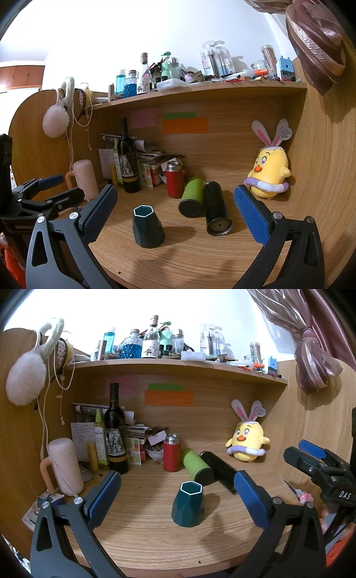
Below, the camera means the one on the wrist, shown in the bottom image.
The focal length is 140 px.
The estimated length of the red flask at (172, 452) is 0.136 m.
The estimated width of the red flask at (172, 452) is 0.058 m.
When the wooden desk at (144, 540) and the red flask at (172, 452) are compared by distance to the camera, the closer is the wooden desk.
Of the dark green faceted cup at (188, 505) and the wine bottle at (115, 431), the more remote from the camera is the wine bottle.
